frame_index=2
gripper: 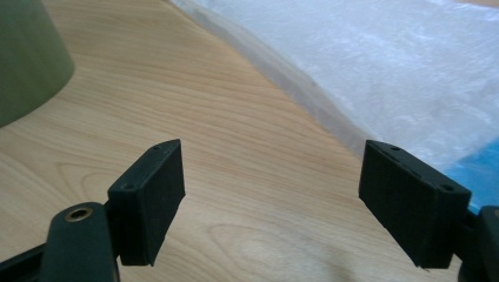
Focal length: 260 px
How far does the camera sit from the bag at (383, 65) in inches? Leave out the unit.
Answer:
8.8
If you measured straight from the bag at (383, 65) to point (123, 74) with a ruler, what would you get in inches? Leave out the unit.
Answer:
9.7
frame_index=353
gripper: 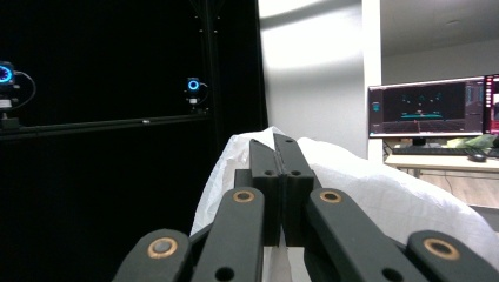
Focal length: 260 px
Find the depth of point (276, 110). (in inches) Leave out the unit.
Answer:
77.8
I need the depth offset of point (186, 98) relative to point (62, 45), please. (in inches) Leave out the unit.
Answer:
20.2
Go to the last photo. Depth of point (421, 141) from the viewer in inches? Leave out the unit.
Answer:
64.5
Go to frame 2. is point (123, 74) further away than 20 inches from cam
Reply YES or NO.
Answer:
NO
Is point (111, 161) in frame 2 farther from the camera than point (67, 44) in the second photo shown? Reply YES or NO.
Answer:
NO
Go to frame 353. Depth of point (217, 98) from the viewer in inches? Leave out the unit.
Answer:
64.7
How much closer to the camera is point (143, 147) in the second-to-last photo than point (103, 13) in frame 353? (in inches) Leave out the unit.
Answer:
39.5
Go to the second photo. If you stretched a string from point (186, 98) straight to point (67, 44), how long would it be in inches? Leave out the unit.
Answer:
25.4
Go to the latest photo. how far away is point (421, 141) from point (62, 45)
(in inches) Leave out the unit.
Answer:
79.6
